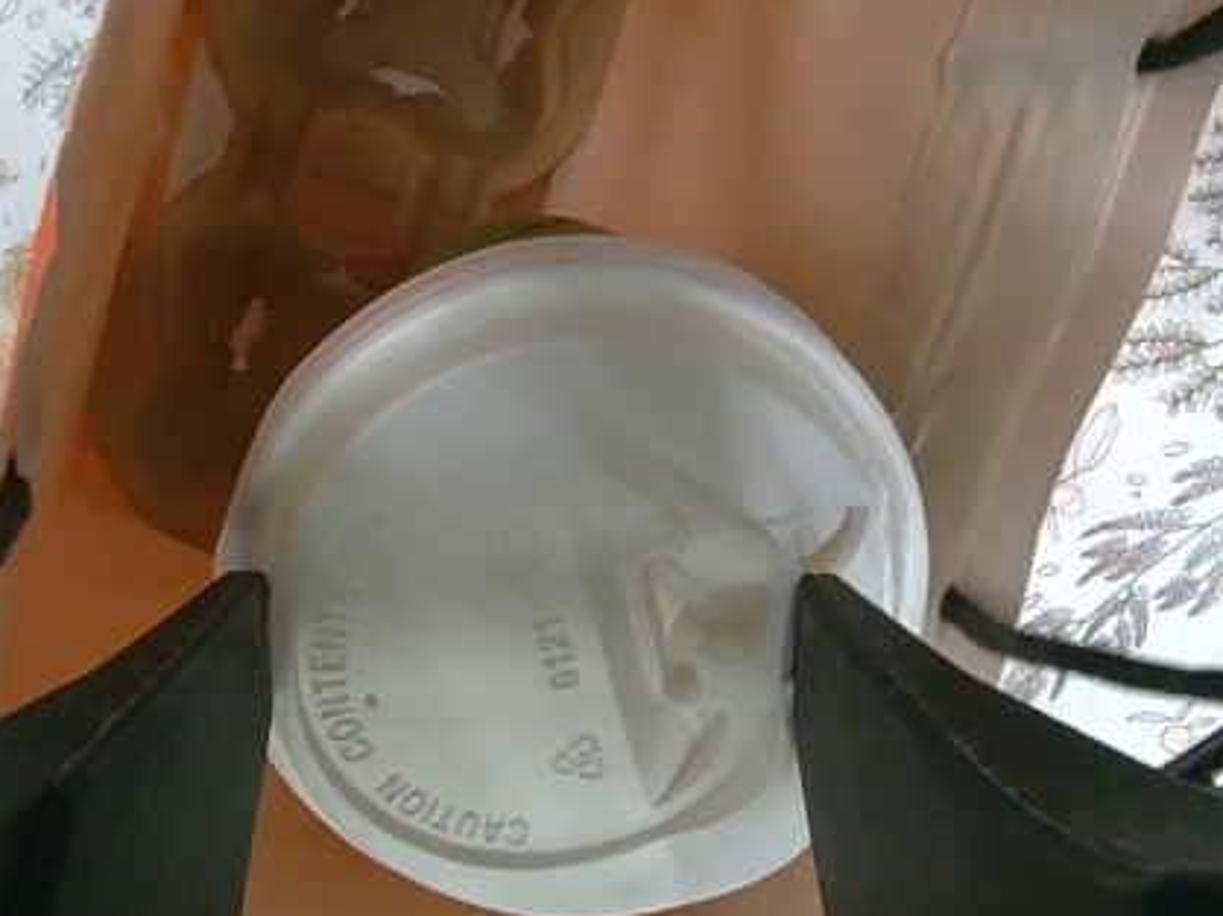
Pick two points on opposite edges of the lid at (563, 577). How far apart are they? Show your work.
True size: about 8.0 cm
Opposite edges: (407, 872), (727, 270)
Size in the image = sqrt((727 - 407)^2 + (872 - 270)^2) = 682 px
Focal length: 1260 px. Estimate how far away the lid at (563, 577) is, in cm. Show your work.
Distance from the camera = focal length * true size / size in the image = 1260 * 8.0 / 682 = 14.8 cm
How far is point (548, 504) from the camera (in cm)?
14.2
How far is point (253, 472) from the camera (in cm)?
14.3
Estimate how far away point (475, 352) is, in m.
0.137
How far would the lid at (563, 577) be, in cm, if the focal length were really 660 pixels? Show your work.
Distance from the camera = focal length * true size / size in the image = 660 * 8.0 / 682 = 7.7 cm
